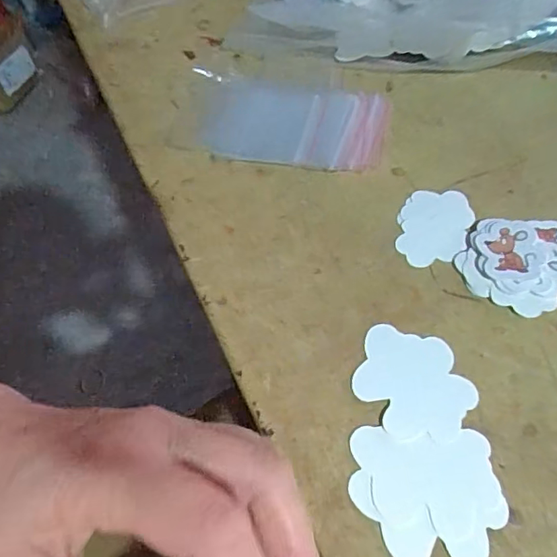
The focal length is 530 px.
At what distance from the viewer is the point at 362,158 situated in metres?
0.346

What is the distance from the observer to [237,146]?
0.368 metres

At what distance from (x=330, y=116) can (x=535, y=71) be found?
0.526ft

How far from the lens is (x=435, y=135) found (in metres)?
0.360

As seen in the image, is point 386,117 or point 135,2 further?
point 135,2

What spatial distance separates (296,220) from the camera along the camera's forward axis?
327 millimetres

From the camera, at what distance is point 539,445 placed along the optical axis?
23.9 cm

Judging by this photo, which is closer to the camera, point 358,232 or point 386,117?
point 358,232

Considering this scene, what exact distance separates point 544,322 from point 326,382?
0.387 feet

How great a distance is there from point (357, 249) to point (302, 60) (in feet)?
0.621

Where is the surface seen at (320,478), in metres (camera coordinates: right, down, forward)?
(0.019, 0.090, 0.239)

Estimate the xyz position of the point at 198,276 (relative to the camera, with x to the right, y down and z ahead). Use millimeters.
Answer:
(-46, -1, 307)

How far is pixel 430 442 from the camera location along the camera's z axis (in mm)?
242

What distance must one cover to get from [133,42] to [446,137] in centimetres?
26.8

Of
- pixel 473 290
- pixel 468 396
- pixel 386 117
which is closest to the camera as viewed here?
pixel 468 396

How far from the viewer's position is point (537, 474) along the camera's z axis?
0.760 feet

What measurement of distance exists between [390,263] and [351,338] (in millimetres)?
54

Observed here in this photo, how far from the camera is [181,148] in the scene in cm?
37.2

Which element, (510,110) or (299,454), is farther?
(510,110)

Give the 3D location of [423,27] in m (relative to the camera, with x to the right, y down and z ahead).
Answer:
(0.112, -0.192, 0.408)

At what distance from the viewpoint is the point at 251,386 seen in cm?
26.7

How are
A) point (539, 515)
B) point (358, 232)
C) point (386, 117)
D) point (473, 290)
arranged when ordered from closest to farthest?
point (539, 515) → point (473, 290) → point (358, 232) → point (386, 117)

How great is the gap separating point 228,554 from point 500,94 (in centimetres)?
35.6
